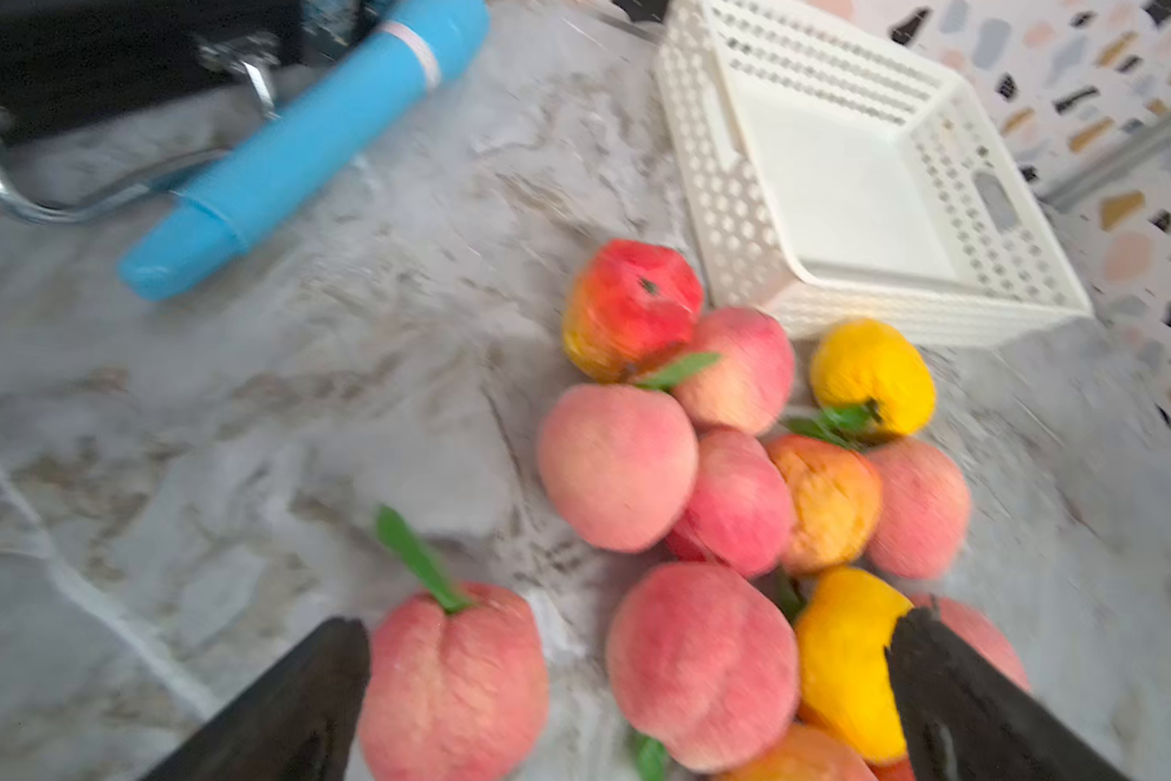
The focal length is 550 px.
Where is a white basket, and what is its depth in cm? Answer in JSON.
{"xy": [861, 200], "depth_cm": 50.3}
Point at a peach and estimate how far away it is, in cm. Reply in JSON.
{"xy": [698, 651], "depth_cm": 20.4}
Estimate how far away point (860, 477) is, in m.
0.273
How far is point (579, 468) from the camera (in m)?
0.222
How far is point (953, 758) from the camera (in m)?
0.079
